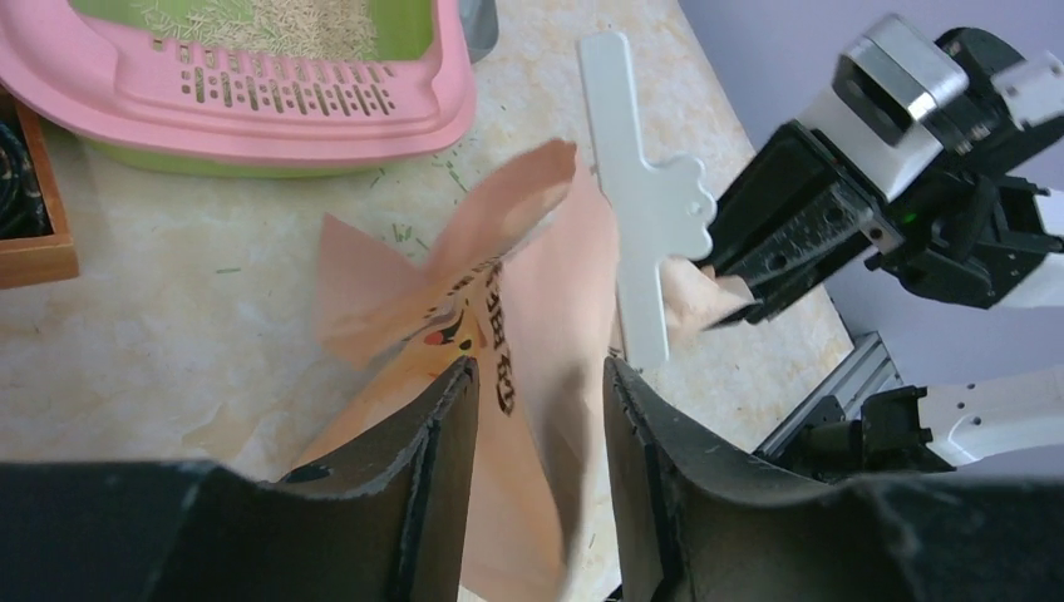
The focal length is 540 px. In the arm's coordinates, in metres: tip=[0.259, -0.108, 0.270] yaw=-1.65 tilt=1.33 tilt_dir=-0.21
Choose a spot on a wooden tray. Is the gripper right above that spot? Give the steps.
Wooden tray: at (38, 260)
Where the gripper would land: (538, 372)
Error right in the image ≈ -0.174 m
Error up in the image ≈ 0.087 m
Image right, in the arm's axes = (cos(yaw), sin(yaw)) = (cos(-1.65), sin(-1.65)) = (-0.079, -0.997)
Image up, in the arm's axes = (-sin(yaw), cos(yaw)) = (0.997, -0.079)
Move = error right · image right + error up · image up = -0.174 · (-0.079, -0.997) + 0.087 · (0.997, -0.079) = (0.100, 0.167) m
New position = tip + move = (0.259, -0.108) + (0.100, 0.167) = (0.359, 0.059) m
Distance to move = √(0.100² + 0.167²) = 0.195 m
Lined up (within 0.02 m)? 0.195 ≥ 0.02, so no
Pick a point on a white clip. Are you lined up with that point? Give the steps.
White clip: at (663, 203)
Where the gripper would land: (538, 372)
Error right in the image ≈ 0.068 m
Error up in the image ≈ 0.088 m
Image right, in the arm's axes = (cos(yaw), sin(yaw)) = (cos(-1.65), sin(-1.65)) = (-0.079, -0.997)
Image up, in the arm's axes = (-sin(yaw), cos(yaw)) = (0.997, -0.079)
Move = error right · image right + error up · image up = 0.068 · (-0.079, -0.997) + 0.088 · (0.997, -0.079) = (0.082, -0.075) m
New position = tip + move = (0.259, -0.108) + (0.082, -0.075) = (0.341, -0.183) m
Distance to move = √(0.082² + (-0.075)²) = 0.111 m
Lined up (within 0.02 m)? 0.111 ≥ 0.02, so no
